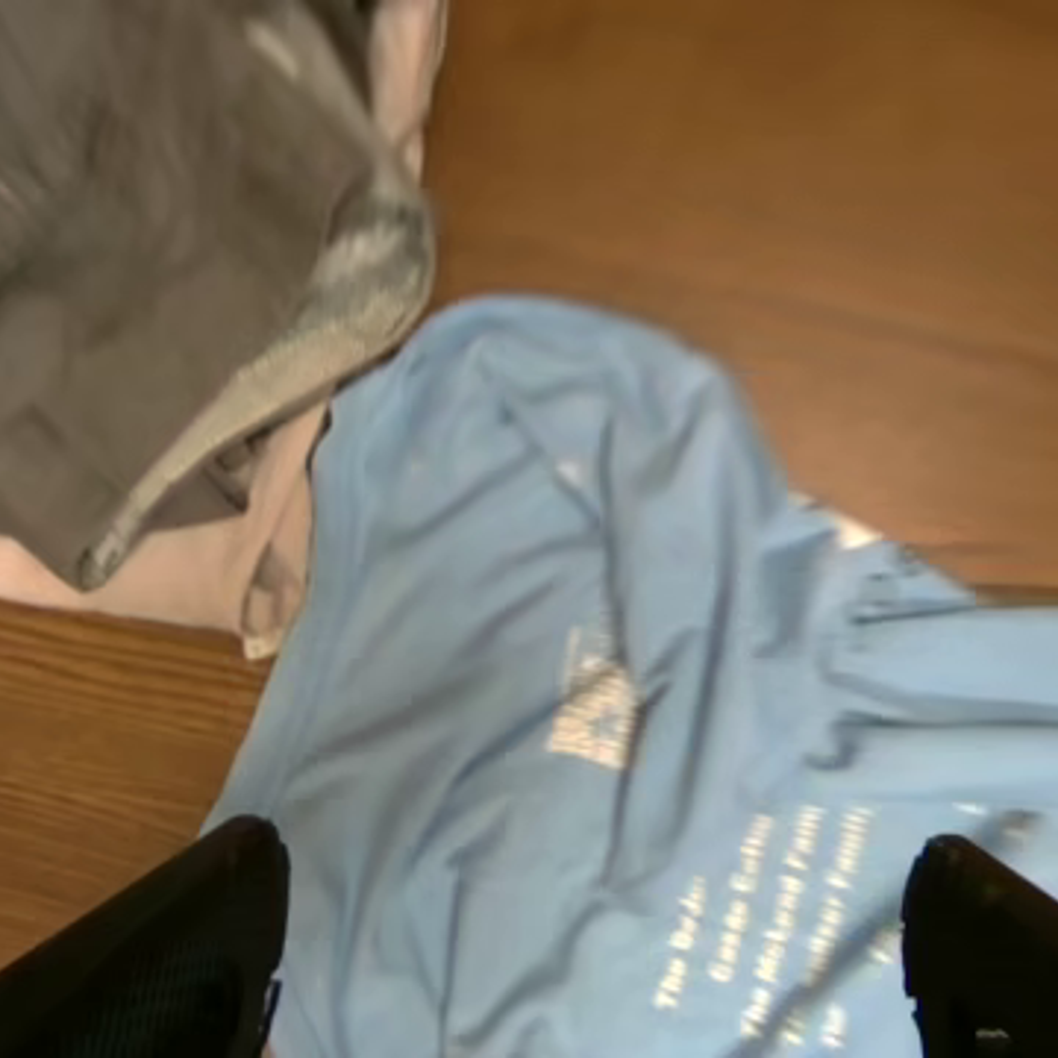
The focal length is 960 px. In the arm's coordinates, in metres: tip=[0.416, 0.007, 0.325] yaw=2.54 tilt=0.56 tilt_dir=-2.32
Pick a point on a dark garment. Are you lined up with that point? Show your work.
Dark garment: at (48, 224)
Where the gripper would land: (530, 677)
Error right in the picture ≈ -0.179 m
Error up in the picture ≈ 0.165 m
Picture right, in the arm's axes = (cos(yaw), sin(yaw)) = (cos(2.54), sin(2.54)) = (-0.824, 0.566)
Picture up, in the arm's axes = (-sin(yaw), cos(yaw)) = (-0.566, -0.824)
Move = error right × picture right + error up × picture up = -0.179 × (-0.824, 0.566) + 0.165 × (-0.566, -0.824) = (0.054, -0.237) m
Goal = tip + move = (0.416, 0.007) + (0.054, -0.237) = (0.470, -0.230) m
Distance to move = √(0.054² + (-0.237)²) = 0.243 m
Lined up (within 0.02 m)? 0.243 ≥ 0.02, so no
